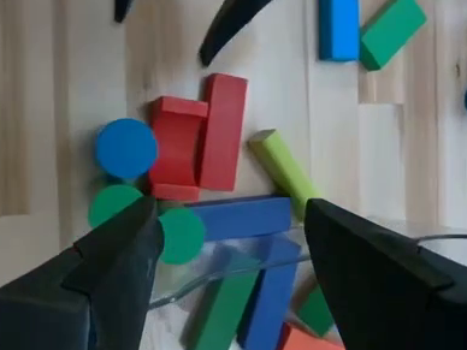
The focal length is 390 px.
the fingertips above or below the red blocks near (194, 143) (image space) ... below
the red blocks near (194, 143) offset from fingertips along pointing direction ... 133 millimetres
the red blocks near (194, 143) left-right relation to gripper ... left
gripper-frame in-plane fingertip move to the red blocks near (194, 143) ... left: 14 millimetres, then down: 28 millimetres
